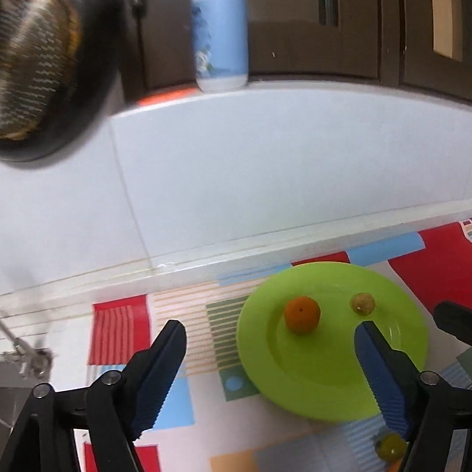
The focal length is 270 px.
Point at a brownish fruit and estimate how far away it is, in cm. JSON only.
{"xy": [361, 303], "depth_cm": 30.4}
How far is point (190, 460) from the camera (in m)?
0.188
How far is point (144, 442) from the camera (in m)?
0.197
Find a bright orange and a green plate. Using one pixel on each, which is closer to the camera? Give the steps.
Bright orange: at (301, 312), depth ~ 28.4 cm
Green plate: at (313, 376), depth ~ 25.6 cm
Comparison: 25.6 < 28.4
Closer to the camera: green plate
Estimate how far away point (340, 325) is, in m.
0.306
